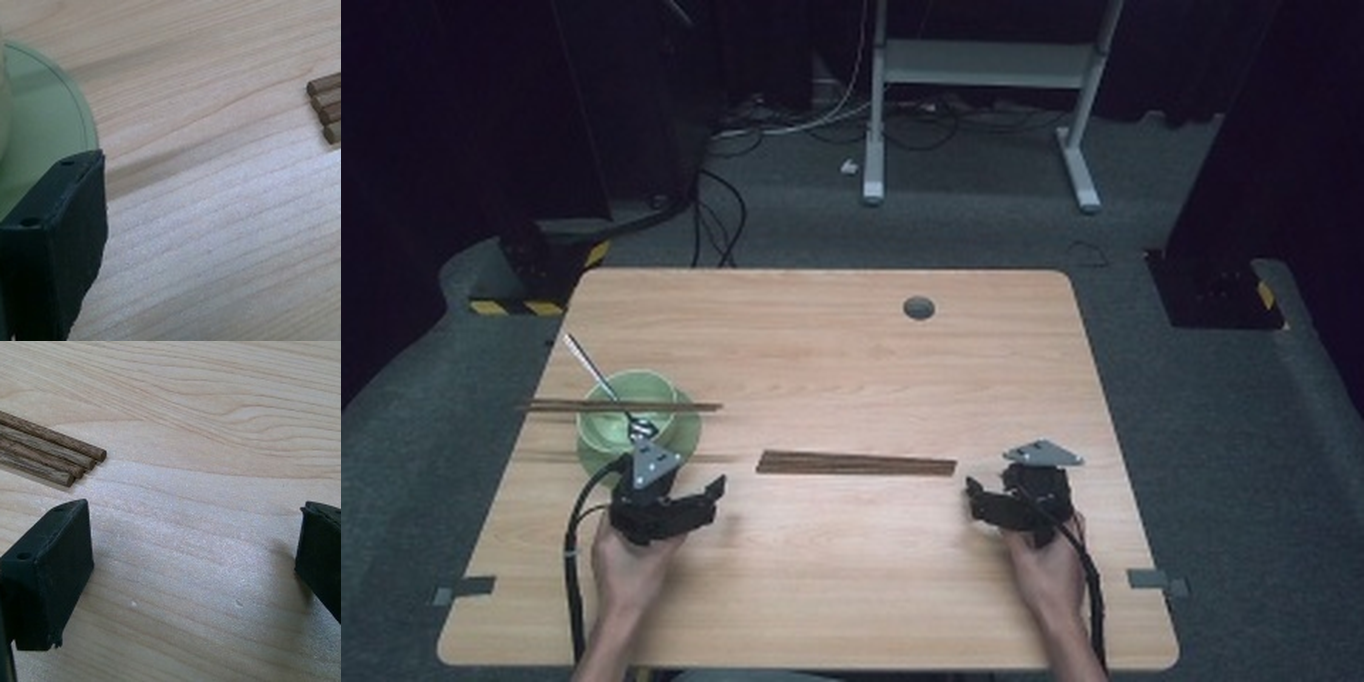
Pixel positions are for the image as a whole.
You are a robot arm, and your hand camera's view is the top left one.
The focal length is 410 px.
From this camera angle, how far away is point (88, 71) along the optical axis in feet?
0.617

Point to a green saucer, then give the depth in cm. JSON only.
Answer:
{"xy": [61, 107], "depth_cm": 17.1}

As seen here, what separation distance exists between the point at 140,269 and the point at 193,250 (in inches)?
0.74

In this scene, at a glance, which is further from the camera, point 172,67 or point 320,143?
point 172,67

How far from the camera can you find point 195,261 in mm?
138

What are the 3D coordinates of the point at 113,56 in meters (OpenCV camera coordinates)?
(-0.026, -0.054, 0.193)

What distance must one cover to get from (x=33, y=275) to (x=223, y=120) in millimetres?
116

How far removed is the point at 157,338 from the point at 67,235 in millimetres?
66

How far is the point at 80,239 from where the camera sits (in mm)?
82

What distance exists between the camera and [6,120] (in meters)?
0.133

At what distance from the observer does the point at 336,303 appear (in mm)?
129

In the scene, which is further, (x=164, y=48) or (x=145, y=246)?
(x=164, y=48)

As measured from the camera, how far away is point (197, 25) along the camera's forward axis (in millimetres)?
203

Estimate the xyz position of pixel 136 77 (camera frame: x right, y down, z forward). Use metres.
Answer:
(-0.015, -0.042, 0.185)

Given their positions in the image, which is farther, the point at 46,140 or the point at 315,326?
the point at 46,140

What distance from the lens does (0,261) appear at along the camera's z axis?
70 mm

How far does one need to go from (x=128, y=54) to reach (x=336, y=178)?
0.108 m

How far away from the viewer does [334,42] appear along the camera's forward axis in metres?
0.192
